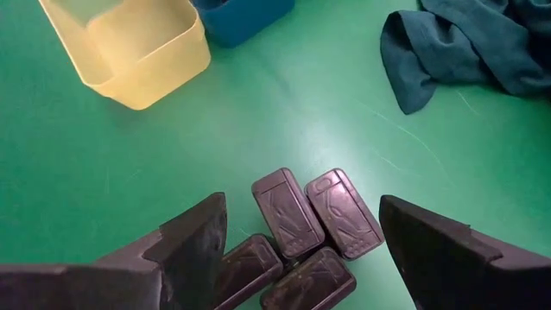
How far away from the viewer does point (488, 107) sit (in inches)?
11.06

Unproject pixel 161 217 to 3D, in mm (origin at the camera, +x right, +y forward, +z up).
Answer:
(-115, 282, -63)

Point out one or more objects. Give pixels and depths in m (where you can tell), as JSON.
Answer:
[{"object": "green bench", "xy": [284, 112], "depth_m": 0.304}, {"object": "yellow tray", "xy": [137, 52]}]

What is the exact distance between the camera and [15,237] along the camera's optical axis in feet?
0.962

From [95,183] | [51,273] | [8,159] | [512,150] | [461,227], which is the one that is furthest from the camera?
[8,159]

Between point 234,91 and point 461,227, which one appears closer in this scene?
point 461,227

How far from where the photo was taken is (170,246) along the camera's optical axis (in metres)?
0.065

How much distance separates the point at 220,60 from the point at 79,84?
183 mm

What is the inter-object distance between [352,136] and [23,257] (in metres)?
0.359

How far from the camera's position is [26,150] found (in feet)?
1.072

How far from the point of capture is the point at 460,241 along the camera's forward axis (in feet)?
0.220

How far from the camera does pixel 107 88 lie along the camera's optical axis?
0.879 feet

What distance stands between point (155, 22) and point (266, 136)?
0.220m

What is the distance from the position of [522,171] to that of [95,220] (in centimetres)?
42.2

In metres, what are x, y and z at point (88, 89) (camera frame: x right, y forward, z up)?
(-0.231, 0.345, 0.081)

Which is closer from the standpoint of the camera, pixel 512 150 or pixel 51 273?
pixel 51 273

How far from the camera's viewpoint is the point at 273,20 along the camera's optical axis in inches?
13.29

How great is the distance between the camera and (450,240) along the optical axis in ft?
0.225
